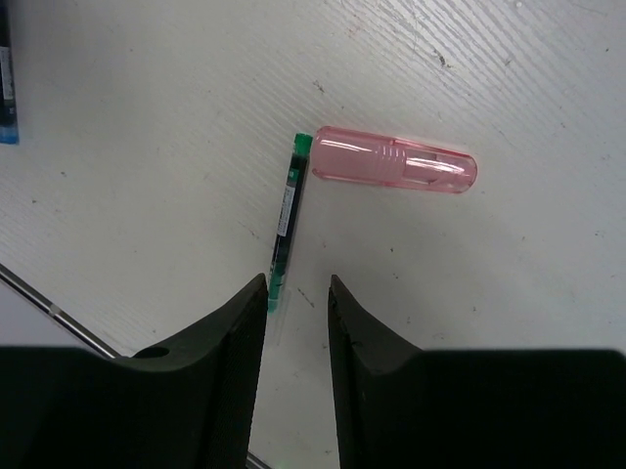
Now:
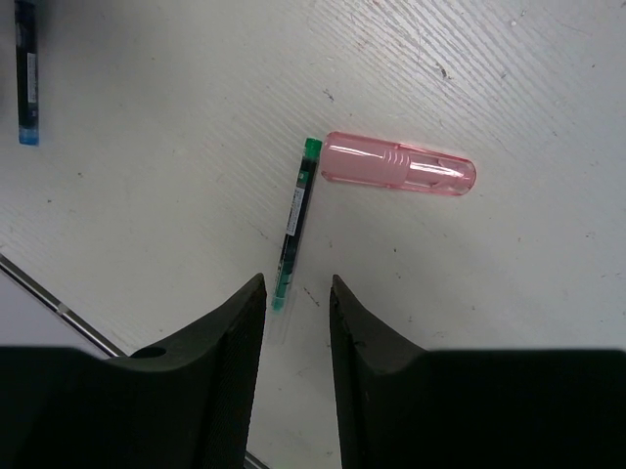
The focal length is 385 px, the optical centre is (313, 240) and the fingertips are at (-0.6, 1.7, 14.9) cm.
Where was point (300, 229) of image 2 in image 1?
[292, 229]
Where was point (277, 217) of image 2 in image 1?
[268, 216]
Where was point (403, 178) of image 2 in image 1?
[399, 175]
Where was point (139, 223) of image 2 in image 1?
[126, 223]
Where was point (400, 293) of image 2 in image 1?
[398, 294]
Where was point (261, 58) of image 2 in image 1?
[246, 47]
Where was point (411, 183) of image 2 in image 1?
[408, 180]
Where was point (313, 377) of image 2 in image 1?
[310, 377]
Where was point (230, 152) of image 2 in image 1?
[216, 149]
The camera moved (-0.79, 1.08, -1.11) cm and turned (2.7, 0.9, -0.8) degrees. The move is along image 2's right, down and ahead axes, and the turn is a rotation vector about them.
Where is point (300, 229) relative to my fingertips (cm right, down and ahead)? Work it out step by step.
Match in image 1: (292, 229)
Lens distortion: small
Corrected for the turn = (292, 229) rotated by (-2.7, -0.9, 0.8) degrees = (286, 247)
Disparity in y = 247 - 229 = 18 px
Pixels from centre = 247 - 240 = 7 px
Depth = (focal length · move down - pixels from centre · move ahead) / disparity = (385 · 1.08 - 7 · (-1.11)) / 18 = (415.8 - (-7.77)) / 18 = 423.57 / 18 = 23.5 cm
Right of the camera = (x - centre x) · depth / focal length = (300 - 313) · 23.5 / 385 = -0.8 cm
Down from the camera = (y - centre y) · depth / focal length = (229 - 240) · 23.5 / 385 = -0.7 cm
From the fingertips = (right, down, depth) - fingertips = (-0.8, -0.7, 23.5) - (-0.6, 1.7, 14.9) = (-0.2, -2.4, 8.6) cm
If I closed now, would that point be between the fingertips? no
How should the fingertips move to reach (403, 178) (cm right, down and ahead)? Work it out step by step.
Match in image 1: (399, 175)
Lens distortion: small
Corrected for the turn = (399, 175) rotated by (-2.7, -0.9, 0.8) degrees = (393, 195)
Disparity in y = 195 - 178 = 17 px
Pixels from centre = 195 - 240 = -45 px
Depth = (focal length · move down - pixels from centre · move ahead) / disparity = (385 · 1.08 - (-45) · (-1.11)) / 17 = (415.8 - 49.95) / 17 = 365.85 / 17 = 21.5 cm
Right of the camera = (x - centre x) · depth / focal length = (403 - 313) · 21.5 / 385 = 5.0 cm
Down from the camera = (y - centre y) · depth / focal length = (178 - 240) · 21.5 / 385 = -3.5 cm
From the fingertips = (right, down, depth) - fingertips = (5.0, -3.5, 21.5) - (-0.6, 1.7, 14.9) = (5.6, -5.2, 6.6) cm
If I closed now, would that point be between the fingertips? no
